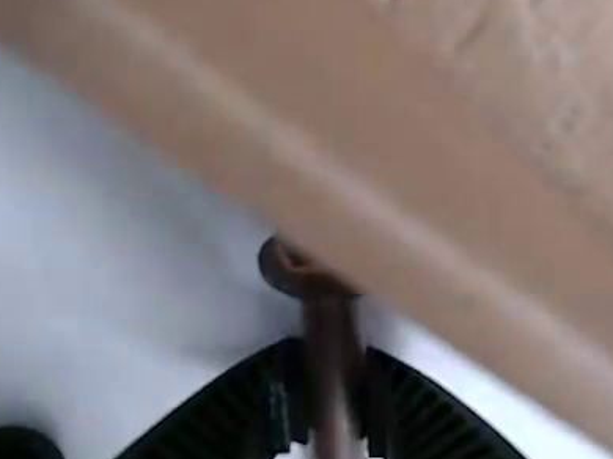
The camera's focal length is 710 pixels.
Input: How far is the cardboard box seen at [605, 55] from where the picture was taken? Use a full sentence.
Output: From the viewpoint of this photo, the cardboard box seen at [605, 55] is 9.9 centimeters away.
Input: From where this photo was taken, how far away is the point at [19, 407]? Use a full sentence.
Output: The distance between the lens and the point at [19, 407] is 12.6 centimeters.
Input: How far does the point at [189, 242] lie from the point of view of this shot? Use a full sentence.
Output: The point at [189, 242] is at a depth of 11.3 centimeters.
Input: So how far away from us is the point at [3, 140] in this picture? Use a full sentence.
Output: The distance between the lens and the point at [3, 140] is 10.8 centimeters.
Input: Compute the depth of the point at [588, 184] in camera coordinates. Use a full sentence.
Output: The camera is separated from the point at [588, 184] by 10.7 centimeters.
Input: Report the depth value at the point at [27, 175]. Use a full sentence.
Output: Along the camera's viewing axis, the point at [27, 175] is 11.0 centimeters out.
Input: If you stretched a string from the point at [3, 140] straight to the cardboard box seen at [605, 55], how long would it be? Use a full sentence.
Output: As the crow flies, the point at [3, 140] to the cardboard box seen at [605, 55] is 8.8 centimeters.
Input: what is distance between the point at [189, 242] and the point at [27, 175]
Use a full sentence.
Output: The 3D distance between the point at [189, 242] and the point at [27, 175] comes to 2.6 centimeters.
